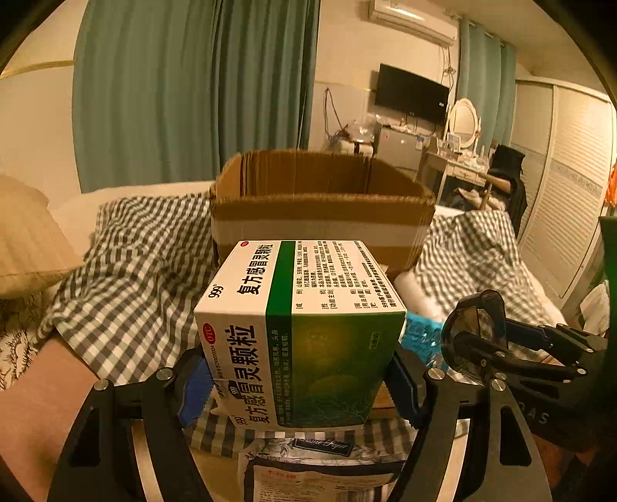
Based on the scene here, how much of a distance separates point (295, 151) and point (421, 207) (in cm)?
26.1

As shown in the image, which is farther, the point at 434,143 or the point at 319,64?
the point at 434,143

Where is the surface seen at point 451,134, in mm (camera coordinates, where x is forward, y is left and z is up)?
(1662, -1449, 1232)

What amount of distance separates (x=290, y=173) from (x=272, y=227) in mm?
233

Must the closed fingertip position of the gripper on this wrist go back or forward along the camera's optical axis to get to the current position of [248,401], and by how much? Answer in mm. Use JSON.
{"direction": "back", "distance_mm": 37}

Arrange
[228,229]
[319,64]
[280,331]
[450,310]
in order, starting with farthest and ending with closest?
[319,64]
[450,310]
[228,229]
[280,331]

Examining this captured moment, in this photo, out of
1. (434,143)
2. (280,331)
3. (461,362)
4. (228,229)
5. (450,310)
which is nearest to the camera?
(280,331)

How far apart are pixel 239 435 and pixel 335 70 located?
2.37 meters

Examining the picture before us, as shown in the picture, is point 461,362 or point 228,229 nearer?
point 461,362

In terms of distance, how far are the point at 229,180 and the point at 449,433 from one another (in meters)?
0.36

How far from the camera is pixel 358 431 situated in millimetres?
179

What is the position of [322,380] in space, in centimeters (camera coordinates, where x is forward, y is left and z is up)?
(8.7, -0.9, -4.7)

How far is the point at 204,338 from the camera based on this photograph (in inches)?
3.11

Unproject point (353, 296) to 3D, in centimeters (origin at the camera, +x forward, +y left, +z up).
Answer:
(8.4, -1.9, -1.2)

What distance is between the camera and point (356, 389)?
9.0 centimetres

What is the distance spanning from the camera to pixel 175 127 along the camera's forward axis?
1.24m

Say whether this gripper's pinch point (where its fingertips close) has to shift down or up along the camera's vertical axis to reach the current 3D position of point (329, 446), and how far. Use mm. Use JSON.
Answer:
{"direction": "down", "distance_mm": 118}

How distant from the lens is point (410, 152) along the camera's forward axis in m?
1.61

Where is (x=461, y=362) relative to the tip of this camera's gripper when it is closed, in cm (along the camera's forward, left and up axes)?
(0.7, -12.2, -3.9)

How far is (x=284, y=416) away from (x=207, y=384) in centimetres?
4.4

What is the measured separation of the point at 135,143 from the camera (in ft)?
2.97

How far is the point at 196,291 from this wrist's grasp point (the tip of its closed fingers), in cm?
23.3

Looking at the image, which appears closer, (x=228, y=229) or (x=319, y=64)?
(x=228, y=229)

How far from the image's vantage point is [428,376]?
70mm

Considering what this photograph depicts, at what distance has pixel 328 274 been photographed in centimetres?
9.8

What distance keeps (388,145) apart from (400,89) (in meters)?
0.67

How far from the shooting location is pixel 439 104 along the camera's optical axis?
61.45 inches
